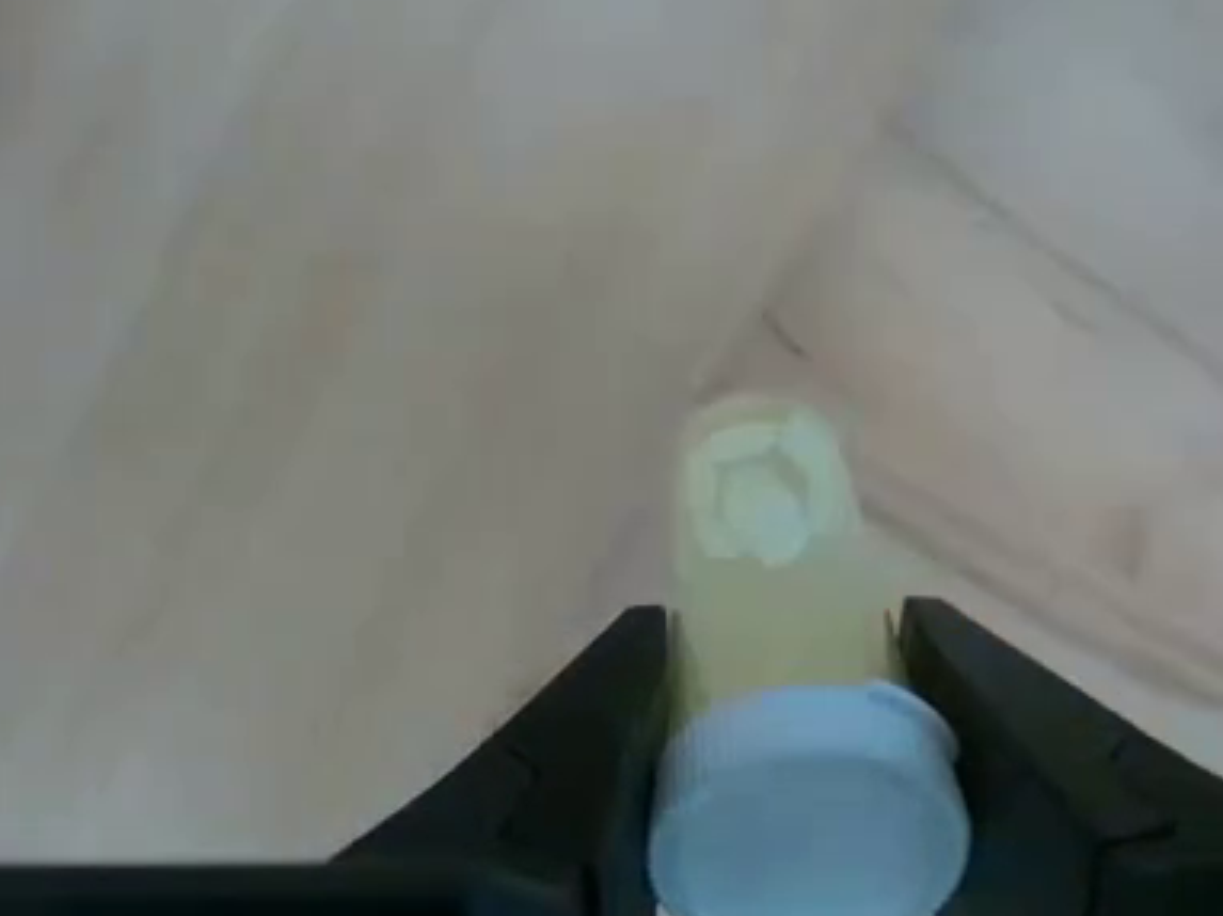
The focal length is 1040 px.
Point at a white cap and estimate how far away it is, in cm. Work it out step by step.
Position in the image: (811, 834)
Opposite edges: (656, 830), (966, 817)
Span in the image = sqrt((966 - 656)^2 + (830 - 817)^2) = 310 px
Physical span ≈ 2.4 cm
Depth = focal length * physical span / span in the image = 1040 * 2.4 / 310 = 8.1 cm
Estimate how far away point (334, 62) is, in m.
0.166
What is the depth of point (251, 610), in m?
0.192
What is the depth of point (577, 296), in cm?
18.2
